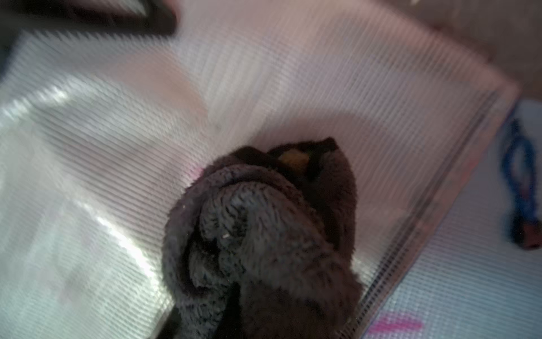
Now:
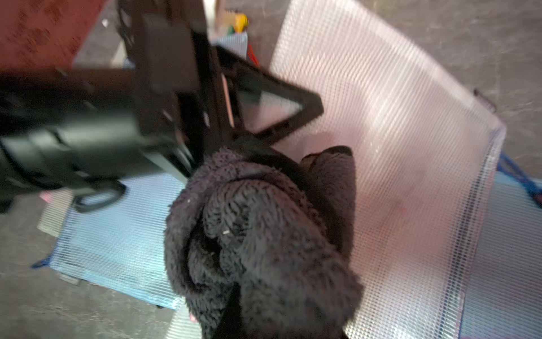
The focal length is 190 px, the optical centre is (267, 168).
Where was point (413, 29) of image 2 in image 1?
out of view
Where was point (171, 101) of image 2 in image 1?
moved
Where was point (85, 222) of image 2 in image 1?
out of view
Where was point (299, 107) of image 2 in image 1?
moved
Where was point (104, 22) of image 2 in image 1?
out of view
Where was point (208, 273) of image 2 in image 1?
moved
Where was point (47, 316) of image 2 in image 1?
out of view
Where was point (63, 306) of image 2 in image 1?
out of view
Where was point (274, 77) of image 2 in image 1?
moved
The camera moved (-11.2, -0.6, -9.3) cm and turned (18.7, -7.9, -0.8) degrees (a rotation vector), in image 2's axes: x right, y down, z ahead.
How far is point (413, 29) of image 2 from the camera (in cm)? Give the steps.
In image 1: out of view, so can't triangulate
Depth by eye ≈ 26.0 cm
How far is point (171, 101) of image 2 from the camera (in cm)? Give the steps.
In image 1: it moved, so can't triangulate
Depth by eye ≈ 7.3 cm
